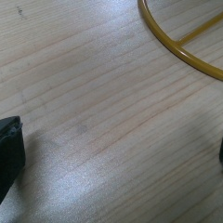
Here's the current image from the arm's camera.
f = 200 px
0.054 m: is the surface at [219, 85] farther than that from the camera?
yes

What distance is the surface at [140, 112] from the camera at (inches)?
4.6 in or so.

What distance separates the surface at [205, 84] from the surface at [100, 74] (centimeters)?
It's about 6.6 cm.

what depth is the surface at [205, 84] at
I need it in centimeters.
Its depth is about 12.8 cm.

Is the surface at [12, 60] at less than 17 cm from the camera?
yes

